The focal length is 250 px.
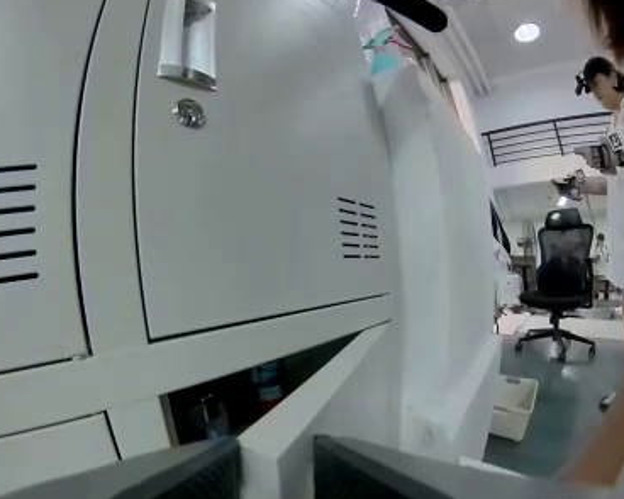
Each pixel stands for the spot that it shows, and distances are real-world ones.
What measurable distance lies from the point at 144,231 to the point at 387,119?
347 millimetres

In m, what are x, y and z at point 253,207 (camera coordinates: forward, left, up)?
(0.181, 0.040, 0.030)

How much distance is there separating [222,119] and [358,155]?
0.156m

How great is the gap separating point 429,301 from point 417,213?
120 millimetres

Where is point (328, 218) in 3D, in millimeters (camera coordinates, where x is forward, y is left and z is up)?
(236, -14, 28)

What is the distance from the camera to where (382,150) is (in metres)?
0.323

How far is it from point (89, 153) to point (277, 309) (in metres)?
0.157

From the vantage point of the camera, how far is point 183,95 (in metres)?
0.151

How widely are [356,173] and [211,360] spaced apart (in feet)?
0.751

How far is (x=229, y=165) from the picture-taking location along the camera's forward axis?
0.560ft

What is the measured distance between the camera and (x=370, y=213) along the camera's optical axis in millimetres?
287

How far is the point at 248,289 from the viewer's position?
17.1cm

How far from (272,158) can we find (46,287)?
0.169m

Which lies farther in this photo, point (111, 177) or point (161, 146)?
point (161, 146)

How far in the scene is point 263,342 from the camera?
17.4 cm

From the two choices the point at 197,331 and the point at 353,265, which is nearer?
the point at 197,331

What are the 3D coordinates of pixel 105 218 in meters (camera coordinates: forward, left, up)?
(0.113, 0.106, 0.023)

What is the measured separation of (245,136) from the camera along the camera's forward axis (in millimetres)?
182

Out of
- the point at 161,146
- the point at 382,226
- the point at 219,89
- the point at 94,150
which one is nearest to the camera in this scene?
the point at 94,150

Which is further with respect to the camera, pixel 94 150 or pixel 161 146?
pixel 161 146

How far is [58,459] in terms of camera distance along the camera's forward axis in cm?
6.6

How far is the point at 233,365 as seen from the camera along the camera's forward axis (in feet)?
0.505

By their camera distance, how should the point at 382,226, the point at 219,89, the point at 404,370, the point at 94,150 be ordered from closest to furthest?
the point at 94,150 → the point at 219,89 → the point at 382,226 → the point at 404,370
